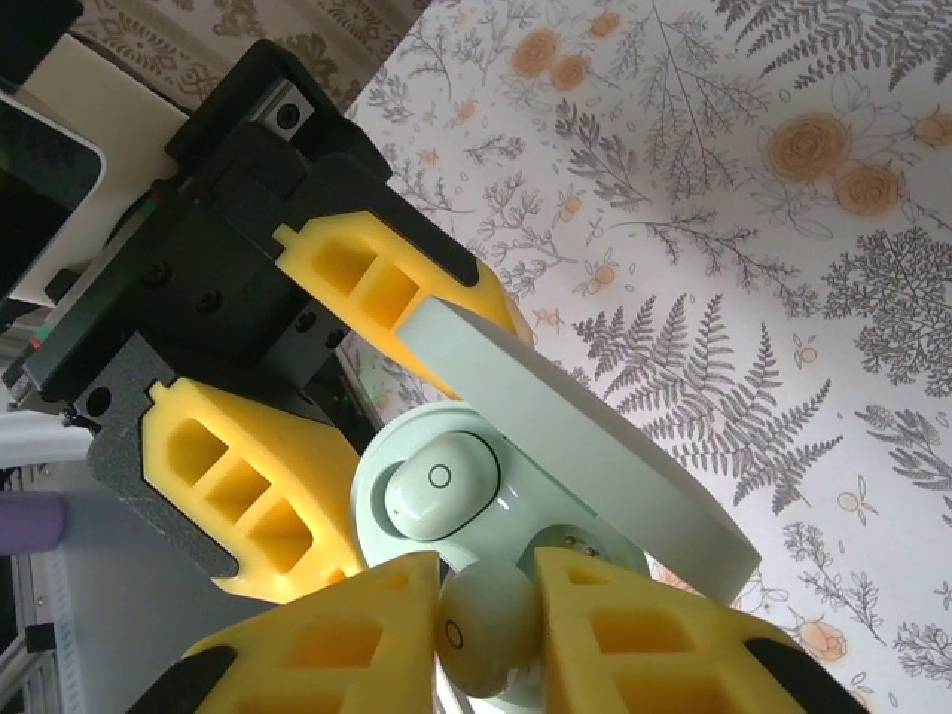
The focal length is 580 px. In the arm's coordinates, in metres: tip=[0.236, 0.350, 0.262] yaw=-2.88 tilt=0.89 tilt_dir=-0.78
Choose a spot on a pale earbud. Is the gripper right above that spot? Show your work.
Pale earbud: pixel (491, 606)
Spot straight below the gripper: (487, 577)
Error right in the picture ≈ 0.007 m
Error up in the picture ≈ -0.003 m
Picture right, in the arm's axes = (cos(yaw), sin(yaw)) = (cos(-2.88), sin(-2.88)) = (-0.966, -0.259)
Picture up, in the arm's axes = (-sin(yaw), cos(yaw)) = (0.259, -0.966)
Move = error right × picture right + error up × picture up = 0.007 × (-0.966, -0.259) + (-0.003) × (0.259, -0.966) = (-0.008, 0.001) m
Target = tip + move = (0.236, 0.350) + (-0.008, 0.001) = (0.228, 0.351) m
Length of the move = √((-0.008)² + 0.001²) = 0.008 m
Lined up (within 0.02 m)? 0.008 < 0.02, so yes
